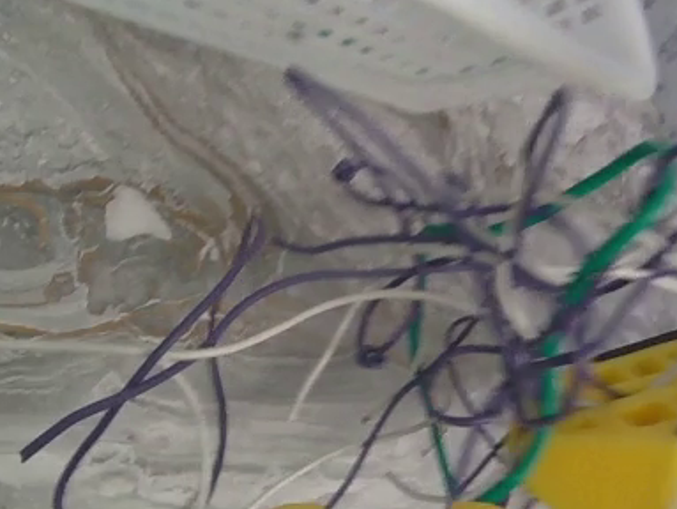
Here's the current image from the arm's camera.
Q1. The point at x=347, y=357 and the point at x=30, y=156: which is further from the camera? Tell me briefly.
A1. The point at x=347, y=357 is further.

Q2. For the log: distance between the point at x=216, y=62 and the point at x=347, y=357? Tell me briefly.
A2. Estimated: 119 millimetres.

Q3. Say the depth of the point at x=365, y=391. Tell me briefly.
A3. About 259 millimetres from the camera.

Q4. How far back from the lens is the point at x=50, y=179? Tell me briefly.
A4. It's roughly 199 millimetres from the lens.

